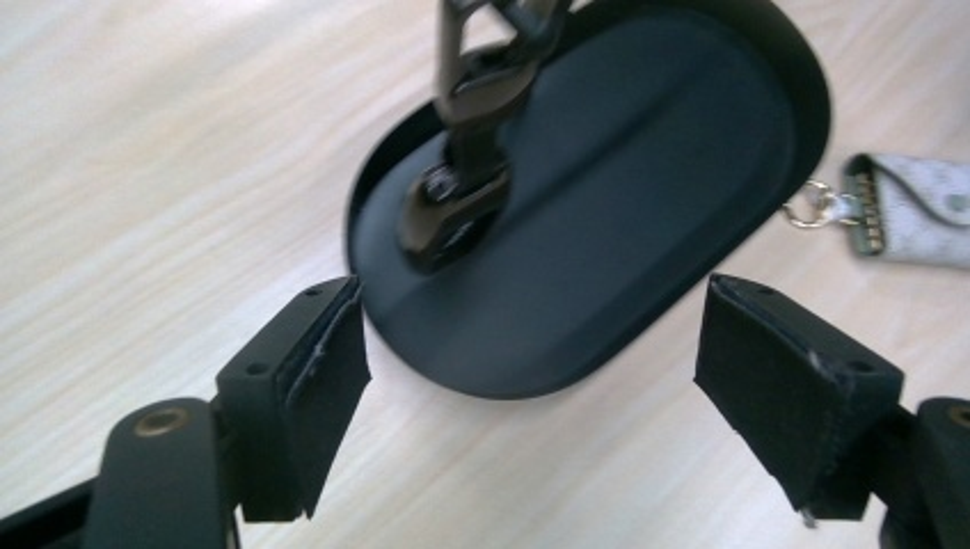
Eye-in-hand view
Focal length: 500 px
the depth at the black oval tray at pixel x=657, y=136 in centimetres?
Approx. 29.1 cm

